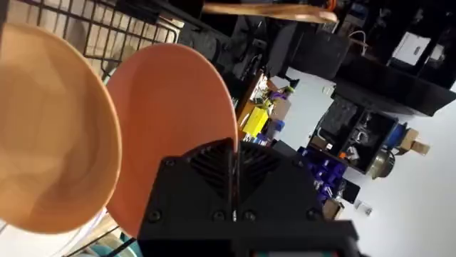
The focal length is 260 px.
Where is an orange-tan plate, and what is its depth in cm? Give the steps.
Pixel: (49, 135)
Endpoints: (60, 38), (60, 233)
Span in the image = 233 - 38 = 195 px
Actual span: about 16.1 cm
Distance = focal length * actual span / span in the image = 260 * 16.1 / 195 = 21.5 cm
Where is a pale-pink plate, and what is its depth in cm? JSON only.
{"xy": [178, 122], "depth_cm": 21.9}
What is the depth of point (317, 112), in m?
4.522
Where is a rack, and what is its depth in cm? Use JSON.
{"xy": [107, 28], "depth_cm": 34.2}
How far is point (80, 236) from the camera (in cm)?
38.9
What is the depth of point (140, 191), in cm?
23.1
